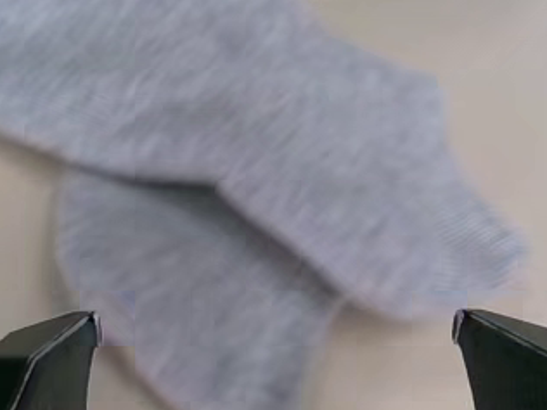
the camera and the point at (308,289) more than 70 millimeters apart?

yes

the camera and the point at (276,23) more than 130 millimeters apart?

yes

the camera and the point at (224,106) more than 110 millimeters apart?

yes

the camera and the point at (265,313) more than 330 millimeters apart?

no

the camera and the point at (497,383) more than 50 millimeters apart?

yes

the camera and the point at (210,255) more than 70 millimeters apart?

yes

